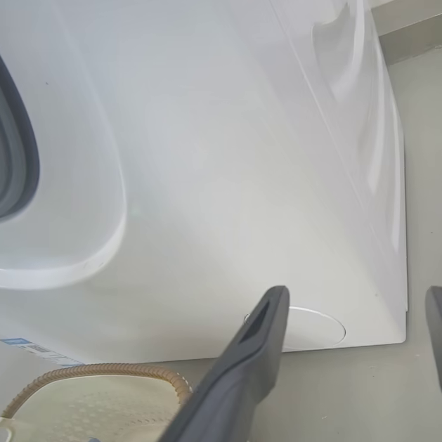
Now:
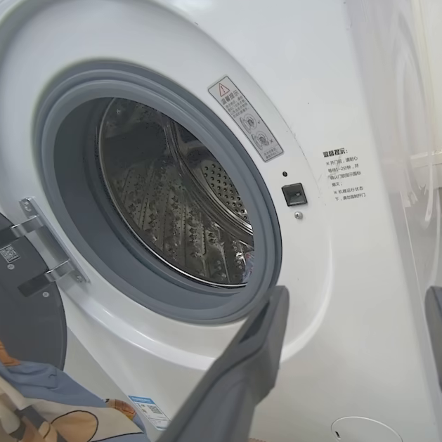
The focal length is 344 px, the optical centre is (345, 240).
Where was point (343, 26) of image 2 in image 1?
out of view
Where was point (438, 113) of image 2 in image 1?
out of view
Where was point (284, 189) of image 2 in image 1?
out of view
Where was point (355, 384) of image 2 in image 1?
[240, 265]
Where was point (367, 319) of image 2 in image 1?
[191, 138]
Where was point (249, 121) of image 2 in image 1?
out of view
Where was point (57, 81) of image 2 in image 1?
out of view
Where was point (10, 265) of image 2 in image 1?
out of view
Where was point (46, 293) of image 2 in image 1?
out of view
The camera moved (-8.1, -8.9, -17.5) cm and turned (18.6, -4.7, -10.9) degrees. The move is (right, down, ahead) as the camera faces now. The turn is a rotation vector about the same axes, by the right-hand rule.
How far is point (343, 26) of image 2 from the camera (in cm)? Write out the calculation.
In image 1: out of view, so can't triangulate
Depth by eye ~ 23.3 cm
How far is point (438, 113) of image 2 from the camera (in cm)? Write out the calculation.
In image 1: out of view, so can't triangulate
Depth by eye ~ 96.3 cm
